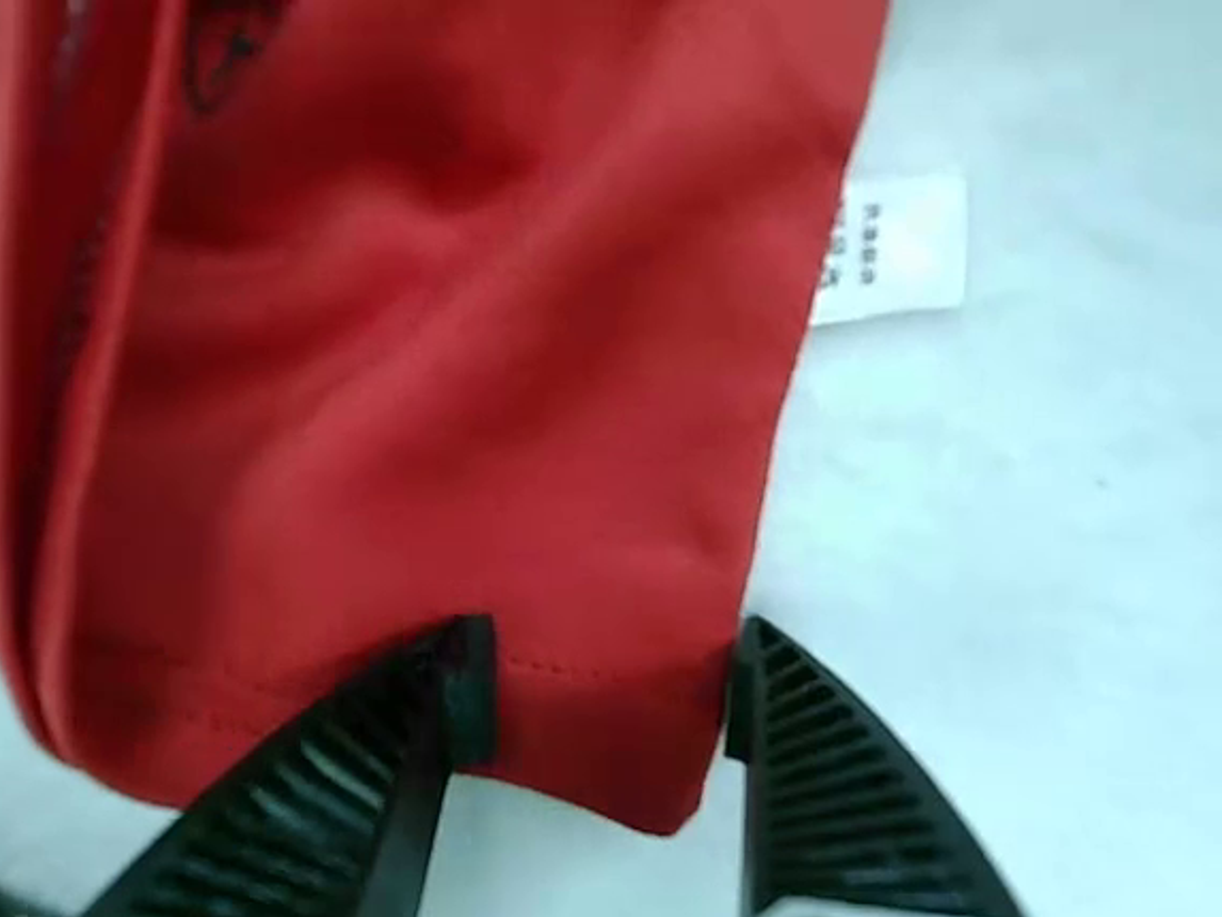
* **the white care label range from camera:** 104 mm
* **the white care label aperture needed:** 14 mm
